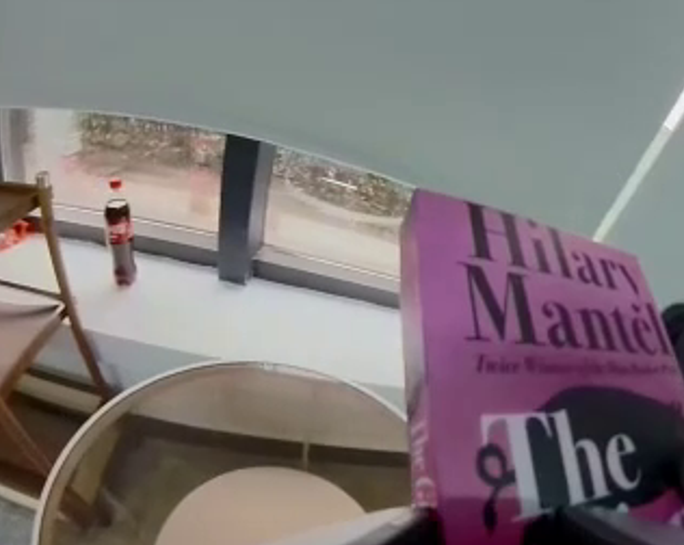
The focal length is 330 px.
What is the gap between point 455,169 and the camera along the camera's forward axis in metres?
0.646

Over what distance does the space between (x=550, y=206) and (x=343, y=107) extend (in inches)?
18.87

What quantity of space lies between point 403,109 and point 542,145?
28.6cm

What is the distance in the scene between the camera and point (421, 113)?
0.609 metres

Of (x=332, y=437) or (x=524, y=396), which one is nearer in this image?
(x=524, y=396)

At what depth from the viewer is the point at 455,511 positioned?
78 millimetres

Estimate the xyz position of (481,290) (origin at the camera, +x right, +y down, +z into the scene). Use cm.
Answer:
(4.9, 0.5, 11.1)

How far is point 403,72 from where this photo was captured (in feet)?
1.902

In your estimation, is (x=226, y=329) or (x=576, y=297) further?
(x=226, y=329)

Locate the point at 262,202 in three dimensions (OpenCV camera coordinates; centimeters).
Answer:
(-19.3, -17.0, 86.4)

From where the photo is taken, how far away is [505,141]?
60.0cm

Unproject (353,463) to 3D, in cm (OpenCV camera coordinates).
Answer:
(0.0, 37.9, 61.0)

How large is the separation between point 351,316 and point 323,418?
31.5 centimetres

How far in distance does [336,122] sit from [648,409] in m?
0.668

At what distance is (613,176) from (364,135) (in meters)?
0.551

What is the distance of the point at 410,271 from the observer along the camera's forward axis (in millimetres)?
124

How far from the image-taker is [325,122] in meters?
0.647

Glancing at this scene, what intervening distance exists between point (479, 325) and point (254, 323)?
735 mm

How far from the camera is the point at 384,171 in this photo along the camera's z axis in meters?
0.674

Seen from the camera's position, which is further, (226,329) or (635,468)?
(226,329)

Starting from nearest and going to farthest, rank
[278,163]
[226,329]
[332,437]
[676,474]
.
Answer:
1. [676,474]
2. [332,437]
3. [226,329]
4. [278,163]

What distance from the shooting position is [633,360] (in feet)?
0.305

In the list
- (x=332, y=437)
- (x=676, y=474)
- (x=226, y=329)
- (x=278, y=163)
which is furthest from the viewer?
(x=278, y=163)
